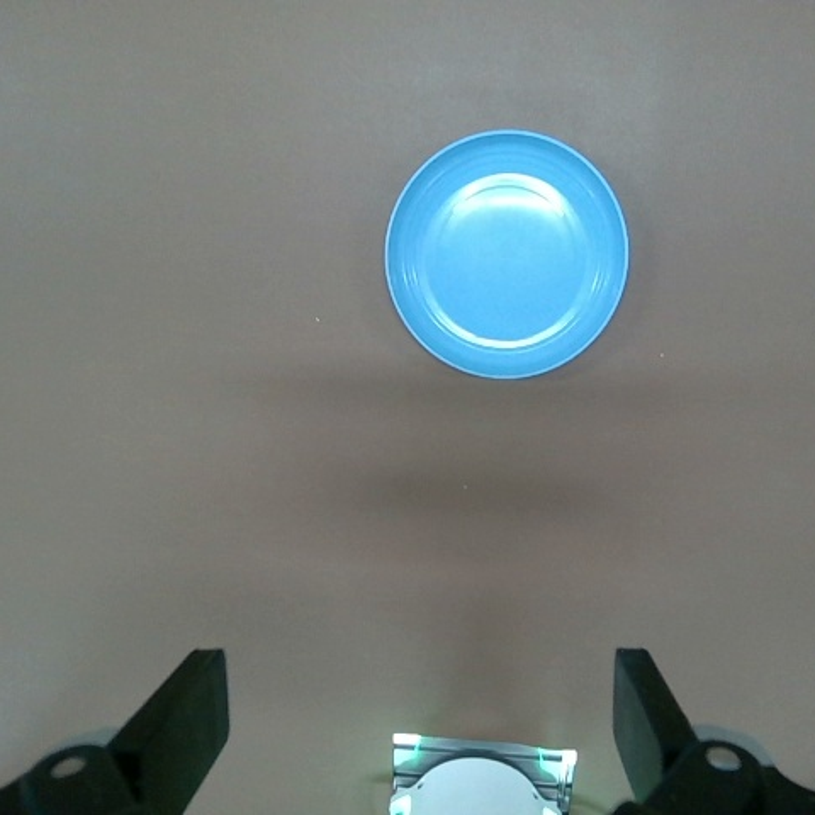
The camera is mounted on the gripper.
range to the blue plate at (508, 255): 55.1 centimetres
the blue plate at (508, 255) width: 19.9 centimetres
